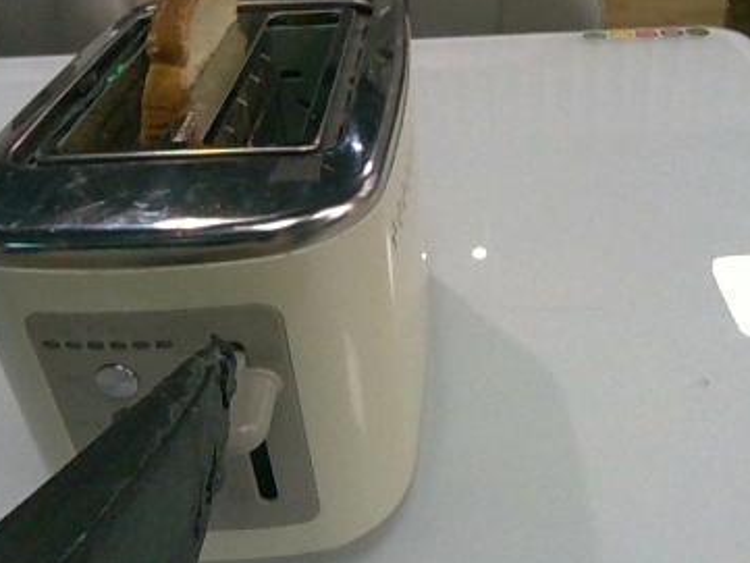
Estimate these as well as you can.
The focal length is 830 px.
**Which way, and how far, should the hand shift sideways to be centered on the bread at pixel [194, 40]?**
Left: 0.124 m.

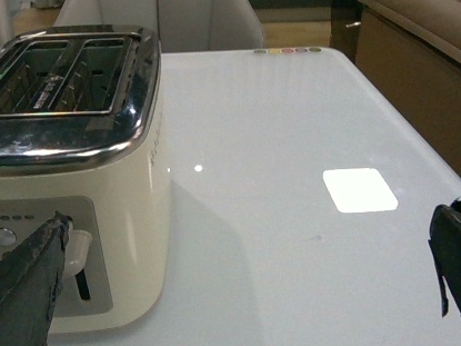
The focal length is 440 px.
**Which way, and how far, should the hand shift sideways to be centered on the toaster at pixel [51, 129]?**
Left: 0.098 m.

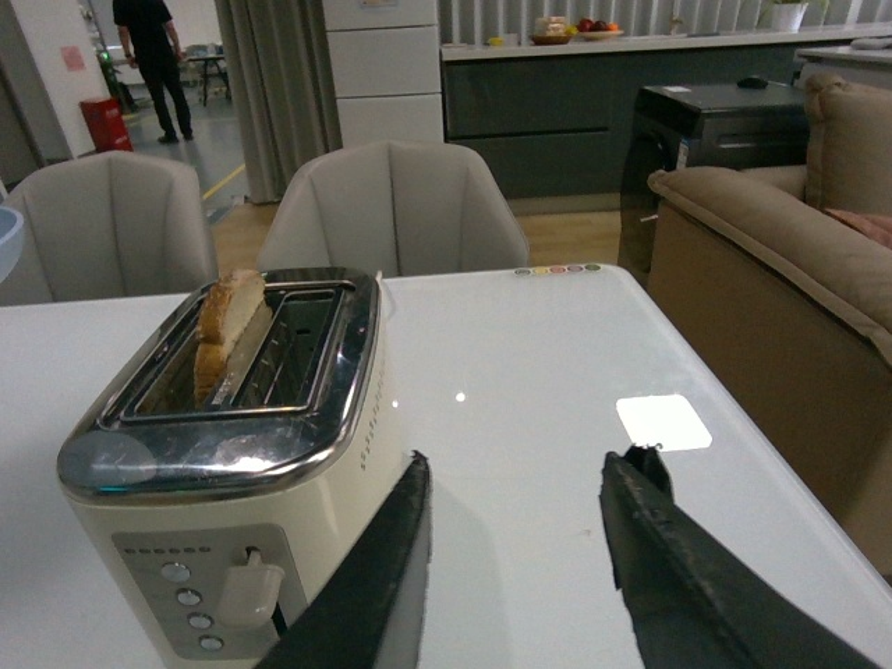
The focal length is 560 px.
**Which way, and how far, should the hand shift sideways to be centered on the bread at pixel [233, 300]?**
Left: 0.143 m.

